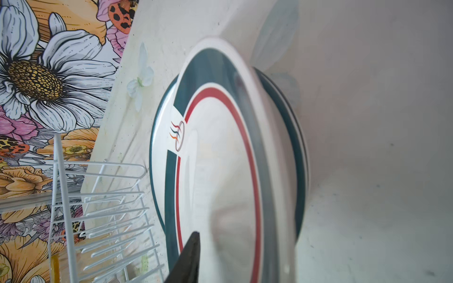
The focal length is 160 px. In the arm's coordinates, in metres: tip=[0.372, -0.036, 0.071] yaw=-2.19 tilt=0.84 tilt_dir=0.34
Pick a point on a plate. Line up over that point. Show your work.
Plate: pixel (247, 232)
Going straight down, the gripper lands at: (265, 210)
Offset right in the image ~ 0.005 m (measured parallel to the ground, though from here the point appears left of the landing spot)
Offset up in the image ~ -0.003 m
Image right, in the arm's axes = (cos(yaw), sin(yaw)) = (cos(-2.19), sin(-2.19)) = (-0.580, -0.814)
Image up, in the arm's axes = (-sin(yaw), cos(yaw)) = (0.814, -0.580)
Move = offset right * image right + offset up * image up = 0.005 * (-0.580, -0.814) + (-0.003) * (0.814, -0.580) = (-0.005, -0.002) m
Goal = tip + move = (0.372, -0.036) + (-0.005, -0.002) = (0.367, -0.038) m
Length of the move = sqrt((-0.005)**2 + (-0.002)**2) = 0.005 m
Lined up before the move (within 0.02 m)? 0.005 < 0.02, so yes
